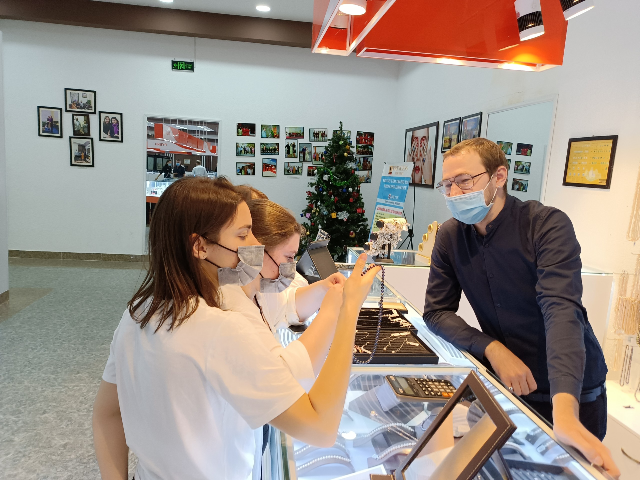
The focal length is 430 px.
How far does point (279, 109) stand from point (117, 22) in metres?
2.77

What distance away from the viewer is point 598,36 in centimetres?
321

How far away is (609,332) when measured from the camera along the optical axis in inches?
120

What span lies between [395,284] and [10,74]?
7119mm

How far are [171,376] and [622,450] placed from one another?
2.68m

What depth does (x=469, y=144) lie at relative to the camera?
1.65m

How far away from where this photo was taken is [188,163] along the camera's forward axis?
7.49m

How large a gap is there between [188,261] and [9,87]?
25.6 ft

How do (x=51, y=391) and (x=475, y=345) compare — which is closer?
(x=475, y=345)

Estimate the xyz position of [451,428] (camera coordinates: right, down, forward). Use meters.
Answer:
(0.26, 0.38, 0.86)

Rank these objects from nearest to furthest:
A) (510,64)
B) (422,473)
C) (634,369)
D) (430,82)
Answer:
1. (422,473)
2. (510,64)
3. (634,369)
4. (430,82)

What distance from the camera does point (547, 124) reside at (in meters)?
3.78

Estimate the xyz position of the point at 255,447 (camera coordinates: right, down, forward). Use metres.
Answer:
(-0.17, 0.56, 1.15)

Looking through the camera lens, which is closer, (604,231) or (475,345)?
(475,345)

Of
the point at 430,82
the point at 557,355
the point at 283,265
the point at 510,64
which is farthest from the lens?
the point at 430,82

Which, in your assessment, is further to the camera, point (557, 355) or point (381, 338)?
point (381, 338)

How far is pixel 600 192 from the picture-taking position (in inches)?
125

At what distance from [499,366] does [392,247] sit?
0.93 m

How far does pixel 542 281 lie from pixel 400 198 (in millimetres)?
5044

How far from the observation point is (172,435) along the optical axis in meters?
0.88

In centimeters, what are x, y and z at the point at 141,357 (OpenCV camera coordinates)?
(-37, 24, 88)

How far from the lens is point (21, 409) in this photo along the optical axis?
2.87 m

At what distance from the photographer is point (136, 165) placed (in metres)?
7.21
